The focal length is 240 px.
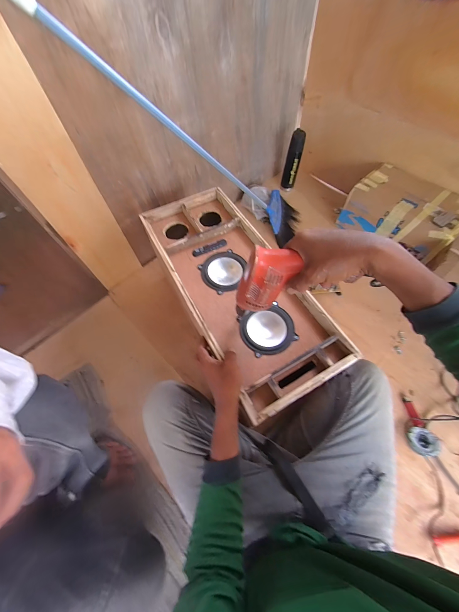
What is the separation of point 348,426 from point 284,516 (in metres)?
0.232

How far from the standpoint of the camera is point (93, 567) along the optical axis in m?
0.435

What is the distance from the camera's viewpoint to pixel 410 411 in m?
0.695

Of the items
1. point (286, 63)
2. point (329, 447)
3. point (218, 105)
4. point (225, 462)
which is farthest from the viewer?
point (286, 63)

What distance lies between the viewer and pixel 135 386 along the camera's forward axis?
29.81 inches

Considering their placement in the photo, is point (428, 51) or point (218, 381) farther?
point (428, 51)

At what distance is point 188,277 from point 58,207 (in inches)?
15.99

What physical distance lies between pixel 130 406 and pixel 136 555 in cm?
34.4

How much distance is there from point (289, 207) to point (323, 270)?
96.4 centimetres

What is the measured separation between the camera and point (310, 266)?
32.1 centimetres

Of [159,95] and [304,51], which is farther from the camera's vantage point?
[304,51]

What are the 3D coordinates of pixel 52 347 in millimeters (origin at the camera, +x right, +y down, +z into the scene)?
(-601, 141, 804)

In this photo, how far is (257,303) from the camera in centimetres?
42.6

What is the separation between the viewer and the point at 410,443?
2.105ft

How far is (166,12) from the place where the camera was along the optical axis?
546mm

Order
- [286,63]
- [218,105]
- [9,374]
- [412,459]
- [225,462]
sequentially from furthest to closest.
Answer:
[286,63], [218,105], [412,459], [225,462], [9,374]

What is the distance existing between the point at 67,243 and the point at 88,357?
374 millimetres

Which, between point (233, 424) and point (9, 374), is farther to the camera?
point (233, 424)

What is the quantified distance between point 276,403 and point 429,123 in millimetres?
1002

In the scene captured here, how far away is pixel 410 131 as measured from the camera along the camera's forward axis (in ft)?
2.673

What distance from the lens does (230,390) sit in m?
0.456

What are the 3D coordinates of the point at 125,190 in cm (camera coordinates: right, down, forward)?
(-32.9, -36.5, 75.0)

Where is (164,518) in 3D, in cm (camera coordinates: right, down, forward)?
(-16.7, 54.6, 60.7)
